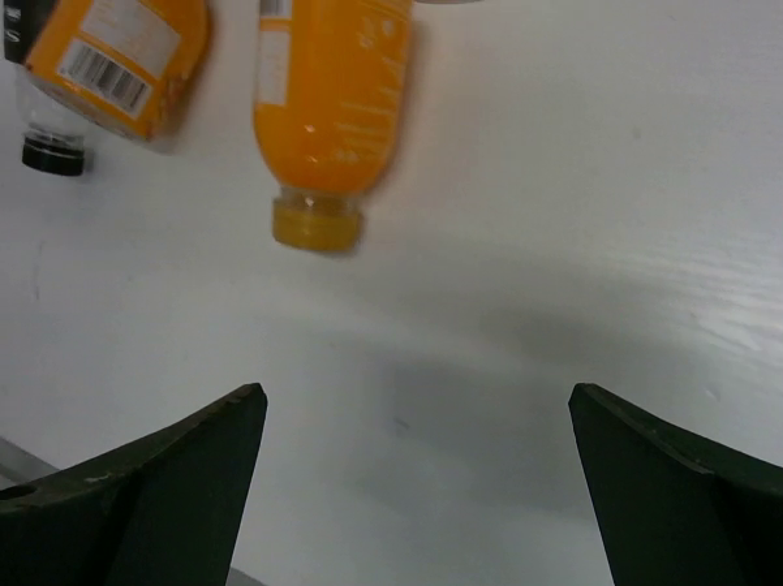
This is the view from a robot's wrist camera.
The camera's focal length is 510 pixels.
| orange bottle in frame | True |
